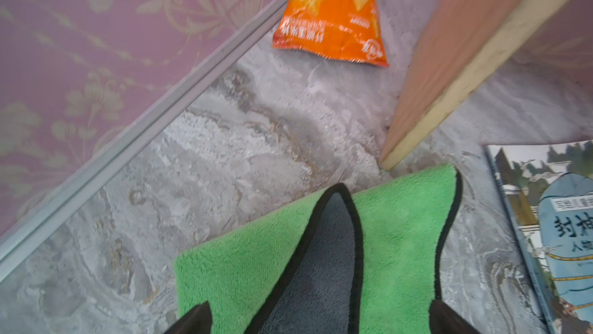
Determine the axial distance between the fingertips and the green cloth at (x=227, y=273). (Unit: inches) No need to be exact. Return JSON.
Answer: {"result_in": 2}
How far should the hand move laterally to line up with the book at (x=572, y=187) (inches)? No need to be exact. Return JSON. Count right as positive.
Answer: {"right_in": 11}
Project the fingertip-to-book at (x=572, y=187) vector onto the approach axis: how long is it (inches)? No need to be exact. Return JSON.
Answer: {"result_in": 6}
